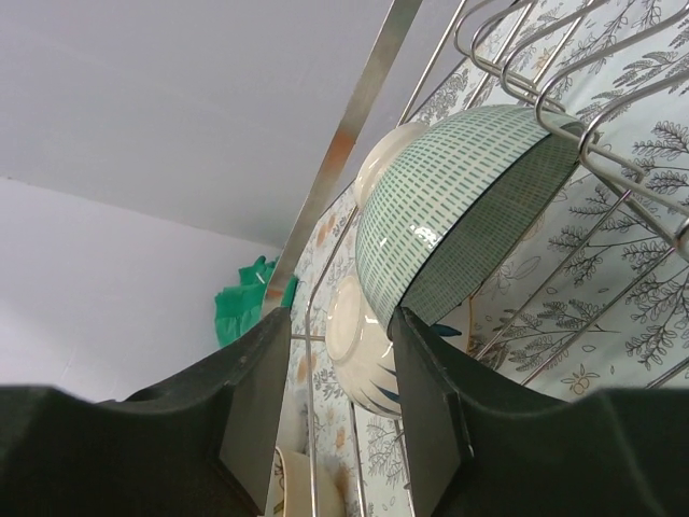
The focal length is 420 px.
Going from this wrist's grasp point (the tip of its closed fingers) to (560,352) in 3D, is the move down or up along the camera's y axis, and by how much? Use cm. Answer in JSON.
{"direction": "down", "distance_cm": 2.4}

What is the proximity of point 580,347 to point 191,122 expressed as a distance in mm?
523

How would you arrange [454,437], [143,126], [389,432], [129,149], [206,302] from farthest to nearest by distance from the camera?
[206,302], [129,149], [143,126], [389,432], [454,437]

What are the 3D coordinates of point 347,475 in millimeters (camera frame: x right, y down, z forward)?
(2, 189, 375)

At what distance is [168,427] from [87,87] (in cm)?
59.5

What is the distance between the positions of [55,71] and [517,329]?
0.570 metres

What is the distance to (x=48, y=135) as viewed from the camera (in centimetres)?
61.5

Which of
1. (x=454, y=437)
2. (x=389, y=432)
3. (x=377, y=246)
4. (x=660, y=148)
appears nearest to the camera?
(x=454, y=437)

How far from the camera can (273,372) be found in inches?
4.57

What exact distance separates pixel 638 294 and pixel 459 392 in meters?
0.144

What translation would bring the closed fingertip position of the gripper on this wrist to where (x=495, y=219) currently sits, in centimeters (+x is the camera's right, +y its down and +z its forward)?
(7.5, -4.1, 5.7)

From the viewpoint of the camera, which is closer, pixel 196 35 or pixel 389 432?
pixel 389 432

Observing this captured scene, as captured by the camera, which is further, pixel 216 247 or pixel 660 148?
pixel 216 247

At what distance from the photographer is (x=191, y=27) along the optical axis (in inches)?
16.11

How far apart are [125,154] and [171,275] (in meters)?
0.260

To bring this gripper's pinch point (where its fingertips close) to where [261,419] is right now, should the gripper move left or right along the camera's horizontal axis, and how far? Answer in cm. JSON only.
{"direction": "left", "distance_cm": 1.9}

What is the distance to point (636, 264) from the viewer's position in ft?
0.586

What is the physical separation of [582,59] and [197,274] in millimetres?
757

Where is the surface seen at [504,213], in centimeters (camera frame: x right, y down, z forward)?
(7.7, -2.4, 20.4)

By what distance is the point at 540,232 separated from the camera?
0.235 meters

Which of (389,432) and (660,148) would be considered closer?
(660,148)

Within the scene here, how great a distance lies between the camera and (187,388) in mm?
79

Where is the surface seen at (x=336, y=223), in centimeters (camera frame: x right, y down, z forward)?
(-1.2, -5.5, 59.2)

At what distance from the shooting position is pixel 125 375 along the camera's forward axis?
0.742 metres

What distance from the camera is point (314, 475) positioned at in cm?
34.9

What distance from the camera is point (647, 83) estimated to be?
195mm

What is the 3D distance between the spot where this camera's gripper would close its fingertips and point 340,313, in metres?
0.098
